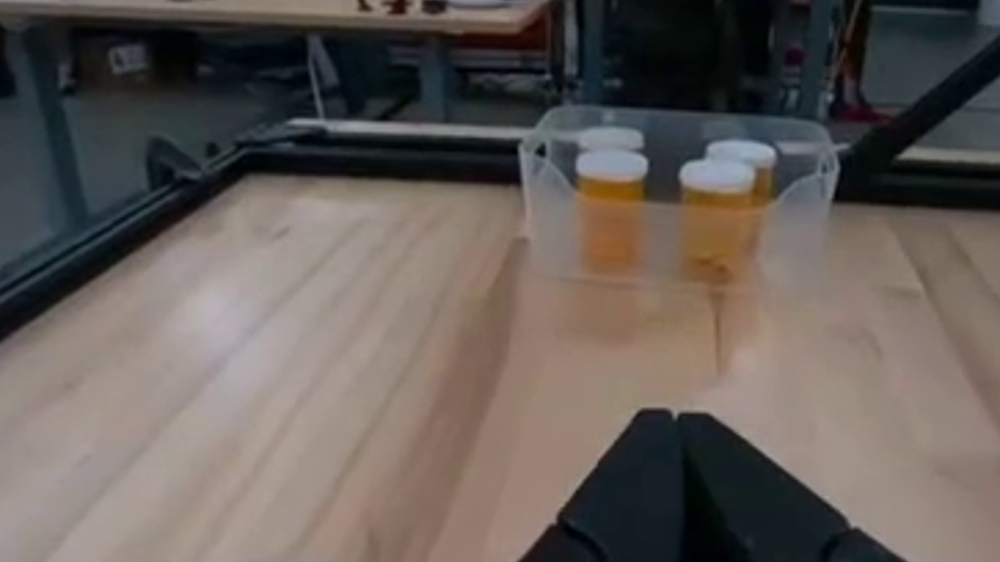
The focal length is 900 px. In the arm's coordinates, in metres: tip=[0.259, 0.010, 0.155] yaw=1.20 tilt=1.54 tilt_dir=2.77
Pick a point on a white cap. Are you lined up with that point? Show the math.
White cap: pixel (712, 174)
Where the gripper would land, going straight down: below the image
Offset right in the image ≈ 0.056 m
Offset up in the image ≈ 0.439 m
Image right, in the arm's axes = (cos(yaw), sin(yaw)) = (cos(1.20), sin(1.20)) = (0.362, 0.932)
Image up, in the arm's axes = (-sin(yaw), cos(yaw)) = (-0.932, 0.362)
Move = offset right × image right + offset up × image up = 0.056 × (0.362, 0.932) + 0.439 × (-0.932, 0.362) = (-0.389, 0.211) m
New position = tip + move = (0.259, 0.010) + (-0.389, 0.211) = (-0.130, 0.221) m
Length of the move = √((-0.389)² + 0.211²) = 0.443 m
Lined up (within 0.02 m)? 0.443 ≥ 0.02, so no
